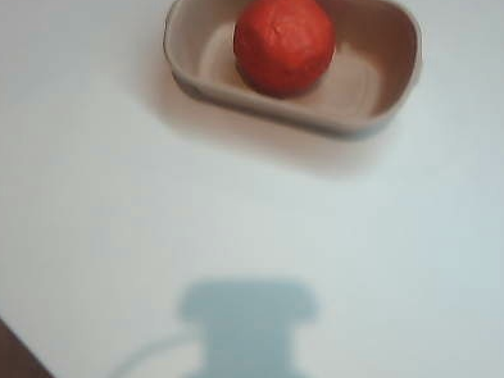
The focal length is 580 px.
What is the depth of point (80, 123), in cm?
47.1
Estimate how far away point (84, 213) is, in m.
0.447
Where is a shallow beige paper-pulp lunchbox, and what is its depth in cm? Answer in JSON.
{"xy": [366, 85], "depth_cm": 46.5}
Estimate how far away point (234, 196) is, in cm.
44.5
